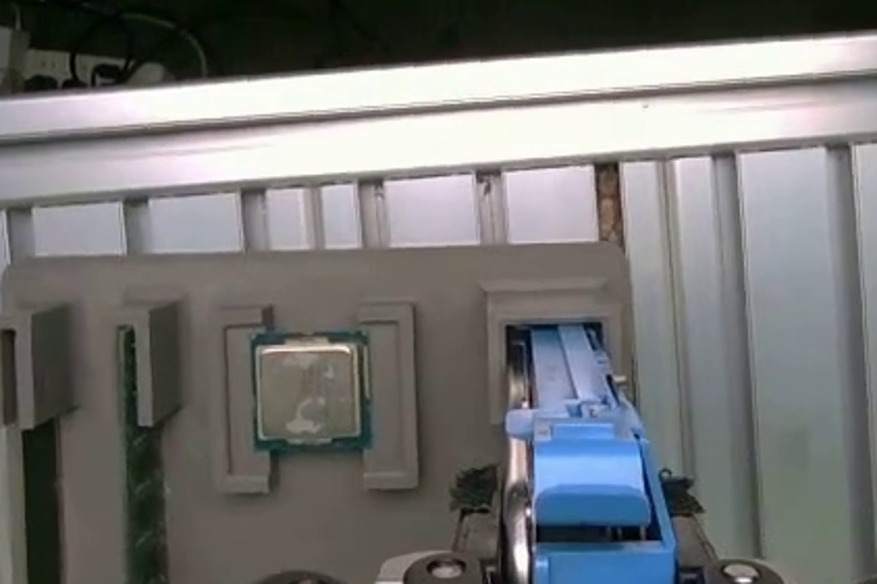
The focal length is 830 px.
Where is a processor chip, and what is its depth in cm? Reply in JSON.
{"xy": [310, 393], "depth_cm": 25.6}
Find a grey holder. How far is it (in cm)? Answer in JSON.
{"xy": [100, 287], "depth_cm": 26.5}
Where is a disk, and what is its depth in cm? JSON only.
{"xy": [587, 497], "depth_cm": 12.7}
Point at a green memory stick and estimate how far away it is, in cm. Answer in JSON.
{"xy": [146, 510], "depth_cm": 25.6}
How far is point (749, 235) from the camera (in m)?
0.28
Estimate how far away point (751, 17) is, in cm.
110.2
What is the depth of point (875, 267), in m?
0.28
